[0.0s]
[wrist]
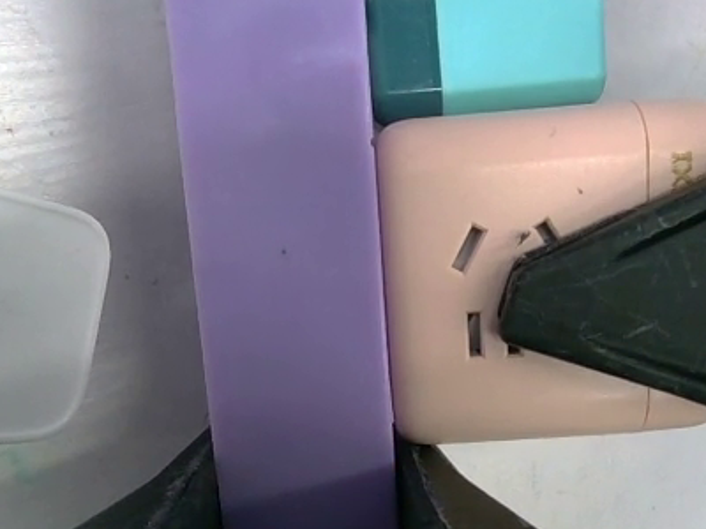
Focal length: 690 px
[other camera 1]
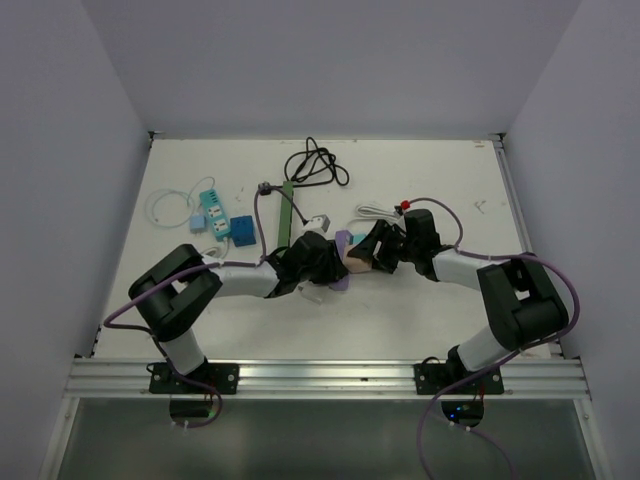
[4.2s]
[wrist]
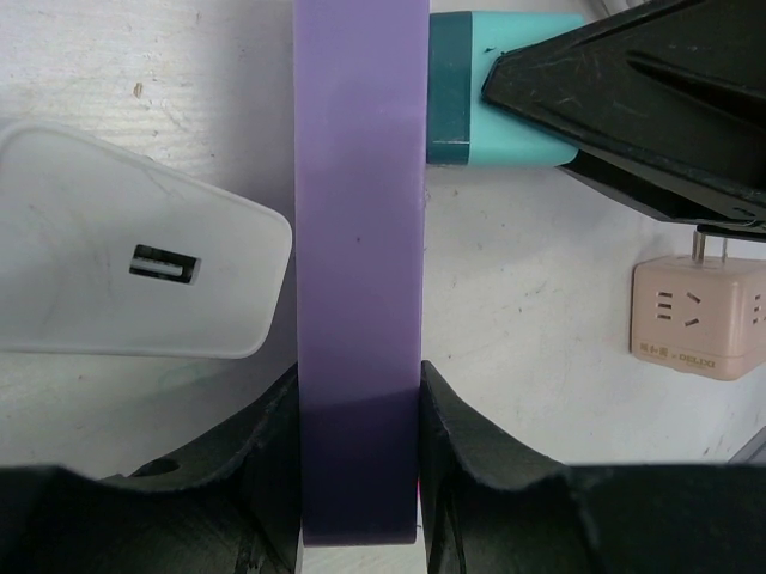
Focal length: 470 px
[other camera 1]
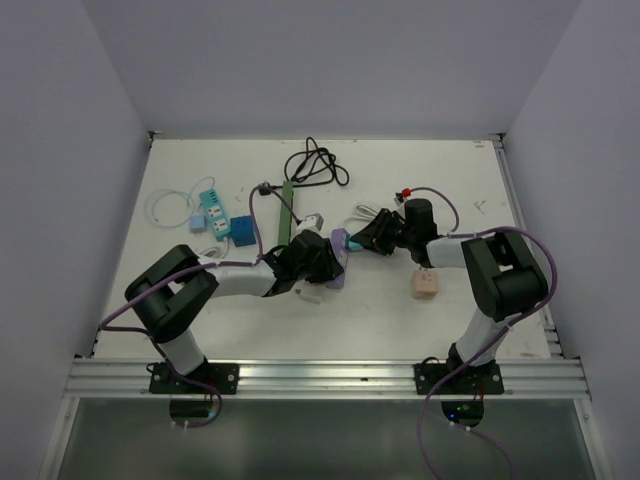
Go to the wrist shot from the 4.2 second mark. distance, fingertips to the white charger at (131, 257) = 8.7 centimetres
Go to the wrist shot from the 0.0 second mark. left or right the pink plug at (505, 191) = Right
